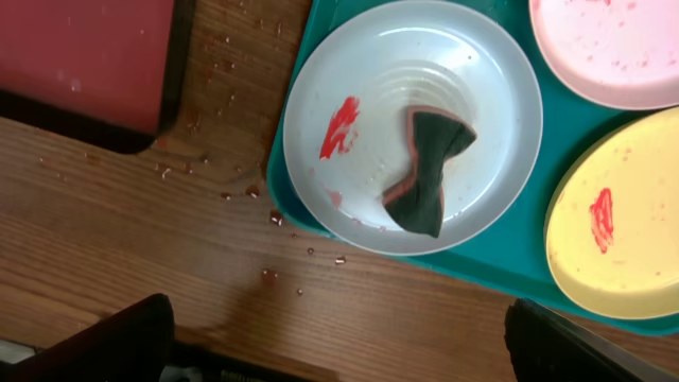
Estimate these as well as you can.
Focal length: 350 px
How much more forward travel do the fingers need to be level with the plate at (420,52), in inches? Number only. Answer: 7.6
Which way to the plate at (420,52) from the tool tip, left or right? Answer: right
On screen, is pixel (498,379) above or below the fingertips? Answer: below
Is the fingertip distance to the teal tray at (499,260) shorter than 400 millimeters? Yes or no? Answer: yes
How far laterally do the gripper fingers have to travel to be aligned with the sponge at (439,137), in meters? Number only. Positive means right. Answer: +0.069
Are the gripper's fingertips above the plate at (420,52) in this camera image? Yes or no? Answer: no
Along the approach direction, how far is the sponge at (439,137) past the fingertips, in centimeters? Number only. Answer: 15.9
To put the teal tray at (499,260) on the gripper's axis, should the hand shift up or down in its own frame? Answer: down
